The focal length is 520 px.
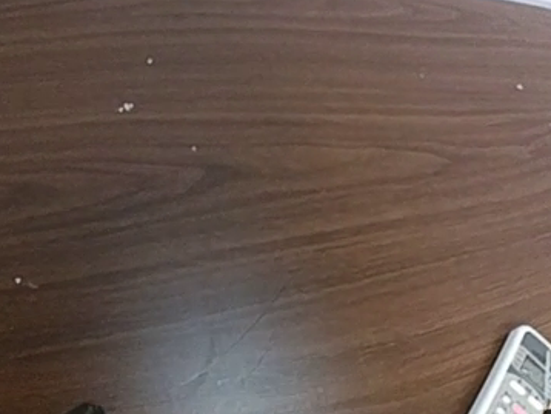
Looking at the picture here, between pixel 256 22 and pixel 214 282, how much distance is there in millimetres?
241

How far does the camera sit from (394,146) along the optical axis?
405 millimetres

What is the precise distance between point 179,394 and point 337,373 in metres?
0.095

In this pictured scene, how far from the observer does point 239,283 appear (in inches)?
12.12

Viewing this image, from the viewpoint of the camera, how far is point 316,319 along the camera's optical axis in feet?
1.021

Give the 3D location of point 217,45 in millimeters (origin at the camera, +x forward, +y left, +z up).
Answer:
(401, 48, 129)

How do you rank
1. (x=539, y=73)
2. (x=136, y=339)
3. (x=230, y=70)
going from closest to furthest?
(x=136, y=339) < (x=230, y=70) < (x=539, y=73)

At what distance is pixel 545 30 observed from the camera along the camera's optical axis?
2.020 feet

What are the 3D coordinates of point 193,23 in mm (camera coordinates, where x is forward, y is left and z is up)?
(404, 69, 149)

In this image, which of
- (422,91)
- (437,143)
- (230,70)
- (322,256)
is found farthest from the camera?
(422,91)

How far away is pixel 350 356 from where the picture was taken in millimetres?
305

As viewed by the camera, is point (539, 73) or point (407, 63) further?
point (539, 73)

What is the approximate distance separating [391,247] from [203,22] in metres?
0.236

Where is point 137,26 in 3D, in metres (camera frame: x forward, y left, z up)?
(0.385, 0.111, 0.141)

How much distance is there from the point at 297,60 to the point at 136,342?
263 millimetres

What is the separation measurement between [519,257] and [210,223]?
249 mm

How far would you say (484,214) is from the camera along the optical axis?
0.398m

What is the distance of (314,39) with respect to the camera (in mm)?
441

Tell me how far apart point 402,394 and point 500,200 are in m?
0.201

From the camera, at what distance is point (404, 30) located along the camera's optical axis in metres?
0.493

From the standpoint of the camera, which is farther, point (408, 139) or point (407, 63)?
point (407, 63)

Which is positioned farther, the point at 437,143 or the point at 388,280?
the point at 437,143

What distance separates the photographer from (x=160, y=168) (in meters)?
0.330
